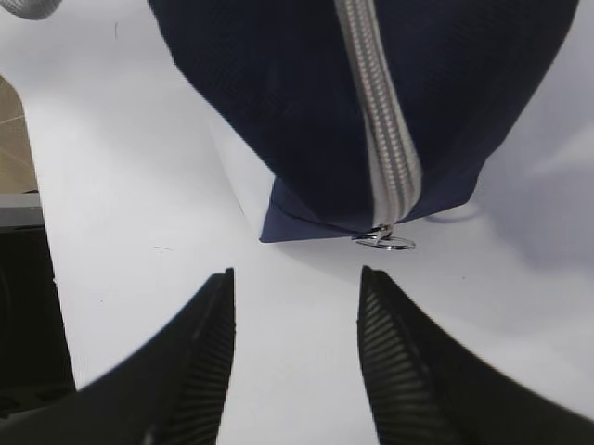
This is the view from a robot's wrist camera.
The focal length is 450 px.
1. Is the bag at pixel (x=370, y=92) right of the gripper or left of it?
My answer: right.
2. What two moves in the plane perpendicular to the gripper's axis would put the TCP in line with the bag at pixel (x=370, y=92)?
Move 0.8 in to the right and 2.0 in up.
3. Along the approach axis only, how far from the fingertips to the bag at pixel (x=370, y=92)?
Approximately 0.9 in.
